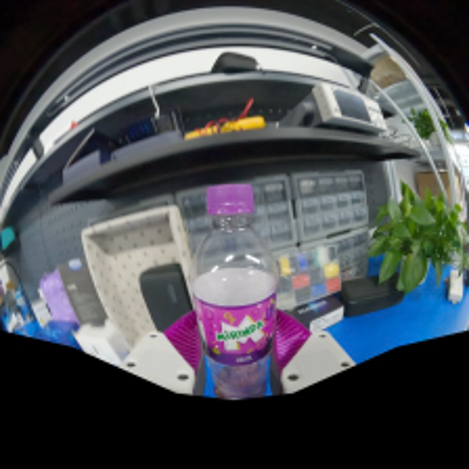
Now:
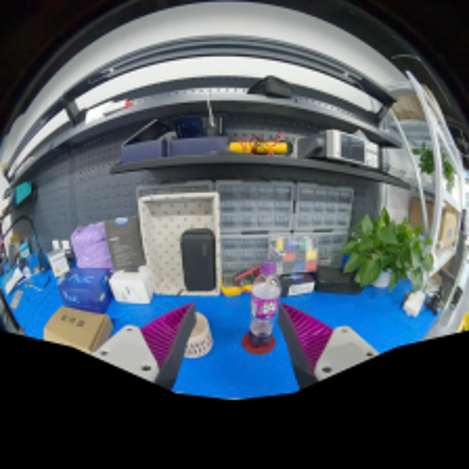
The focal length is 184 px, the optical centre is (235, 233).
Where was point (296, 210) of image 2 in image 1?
[298, 213]
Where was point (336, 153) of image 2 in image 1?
[334, 112]
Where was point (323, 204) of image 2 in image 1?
[331, 197]
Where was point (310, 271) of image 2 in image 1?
[334, 292]
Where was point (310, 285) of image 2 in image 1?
[339, 312]
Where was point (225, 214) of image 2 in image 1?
[197, 238]
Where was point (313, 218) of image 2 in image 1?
[322, 220]
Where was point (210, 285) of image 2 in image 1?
hidden
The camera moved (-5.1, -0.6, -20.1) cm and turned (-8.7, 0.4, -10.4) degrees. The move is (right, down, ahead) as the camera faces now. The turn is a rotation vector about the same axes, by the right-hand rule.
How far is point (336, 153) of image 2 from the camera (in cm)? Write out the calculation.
Match in image 1: (334, 112)
Lens distortion: too large to triangulate
Depth ~ 40.7 cm
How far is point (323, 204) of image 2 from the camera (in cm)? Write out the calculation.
Match in image 1: (331, 197)
Lens distortion: too large to triangulate
Depth ~ 64.6 cm
